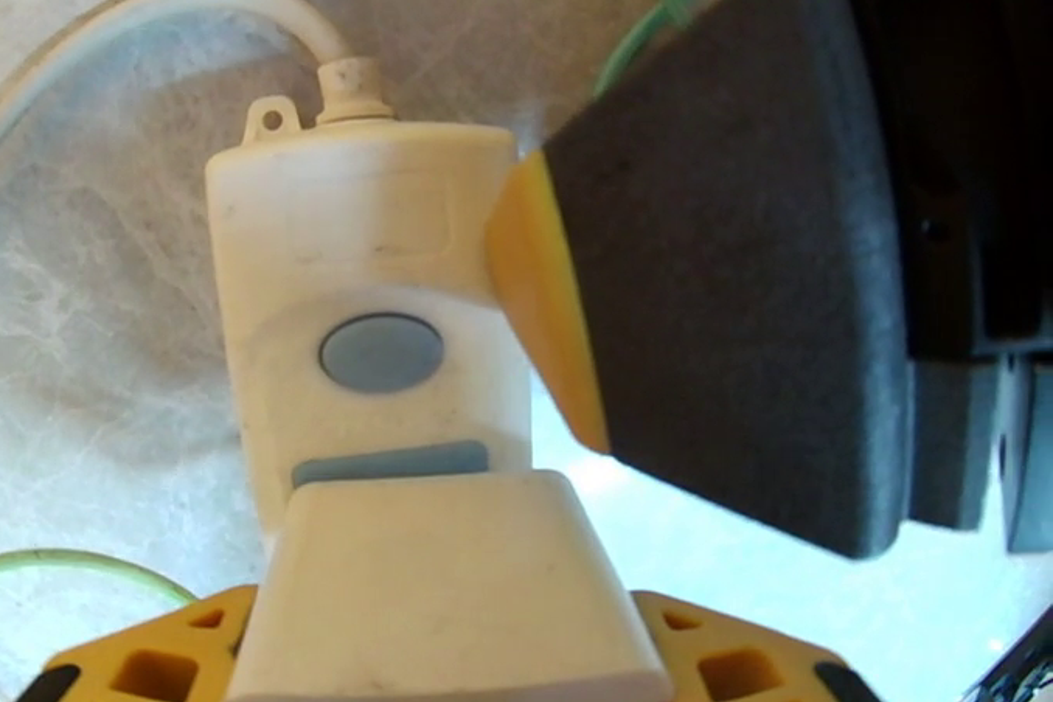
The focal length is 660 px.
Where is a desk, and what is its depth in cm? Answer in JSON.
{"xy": [11, 306], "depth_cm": 12.6}
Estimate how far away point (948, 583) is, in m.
0.173
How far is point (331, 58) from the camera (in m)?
0.119
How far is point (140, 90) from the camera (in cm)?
12.1
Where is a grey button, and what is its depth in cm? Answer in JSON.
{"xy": [381, 351], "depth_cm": 10.0}
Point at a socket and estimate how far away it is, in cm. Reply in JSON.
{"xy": [356, 241], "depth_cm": 9.7}
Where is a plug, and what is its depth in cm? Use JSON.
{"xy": [440, 586], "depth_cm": 7.4}
